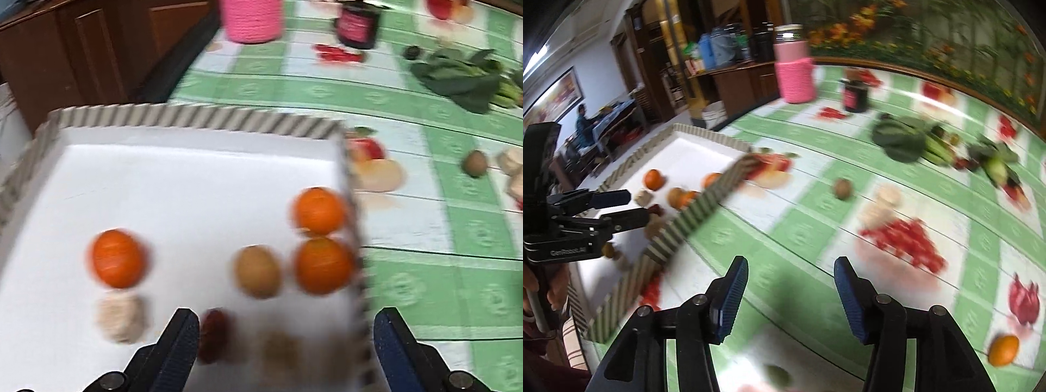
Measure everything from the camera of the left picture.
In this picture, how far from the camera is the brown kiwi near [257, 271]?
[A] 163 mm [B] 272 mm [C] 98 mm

A

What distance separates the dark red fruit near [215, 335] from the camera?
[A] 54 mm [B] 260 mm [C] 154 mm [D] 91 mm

C

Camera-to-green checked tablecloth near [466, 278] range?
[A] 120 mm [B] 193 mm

B

